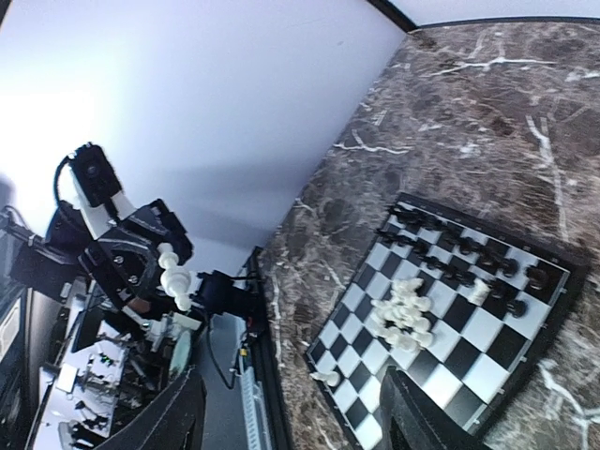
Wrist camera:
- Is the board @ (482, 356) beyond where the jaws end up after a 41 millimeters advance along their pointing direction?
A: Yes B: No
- A: Yes
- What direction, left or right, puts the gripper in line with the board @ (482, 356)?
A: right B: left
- A: right
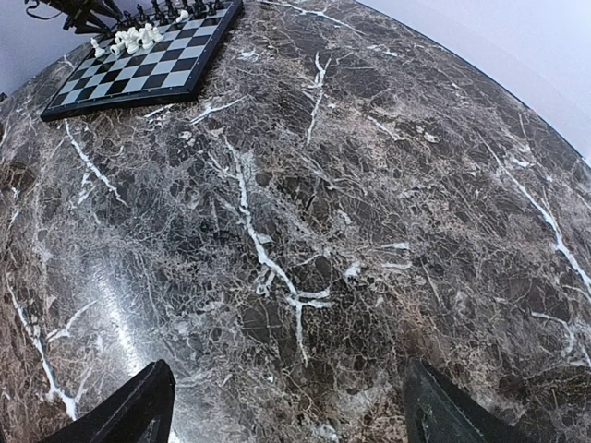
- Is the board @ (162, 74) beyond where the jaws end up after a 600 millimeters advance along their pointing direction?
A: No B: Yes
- A: No
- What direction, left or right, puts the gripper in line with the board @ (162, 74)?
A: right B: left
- B: left
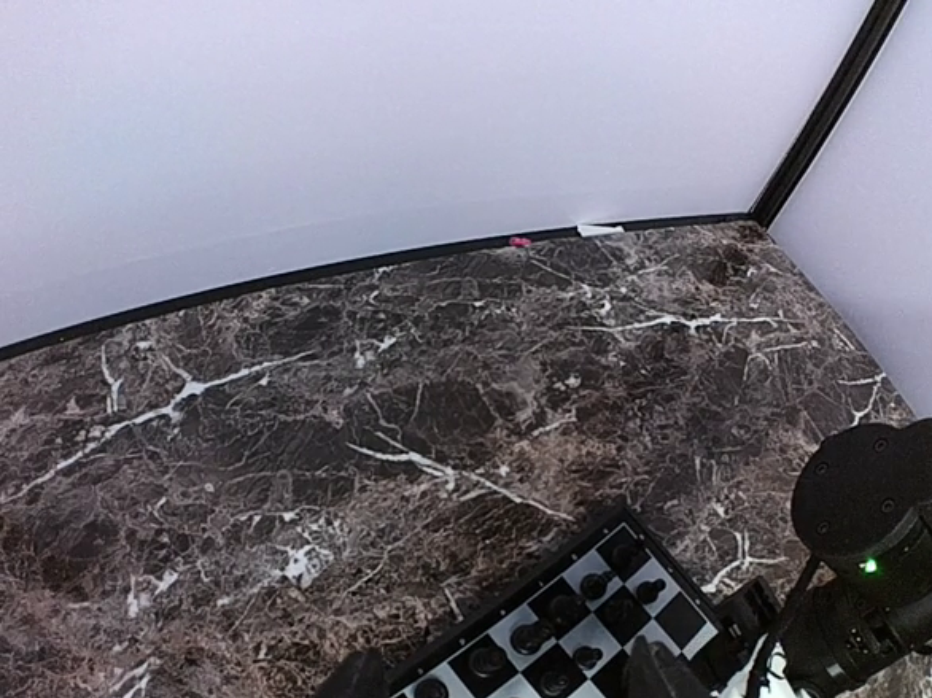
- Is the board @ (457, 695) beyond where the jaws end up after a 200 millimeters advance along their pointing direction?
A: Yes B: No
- B: No
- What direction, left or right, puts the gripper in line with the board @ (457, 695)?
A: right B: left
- B: left
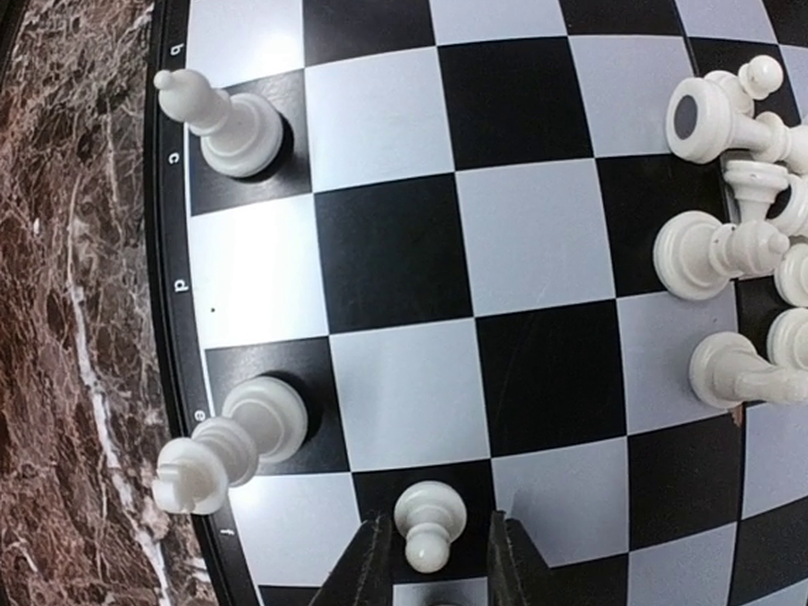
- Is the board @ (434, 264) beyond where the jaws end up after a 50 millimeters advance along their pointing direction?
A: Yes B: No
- B: No
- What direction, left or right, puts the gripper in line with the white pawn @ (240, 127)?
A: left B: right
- A: left
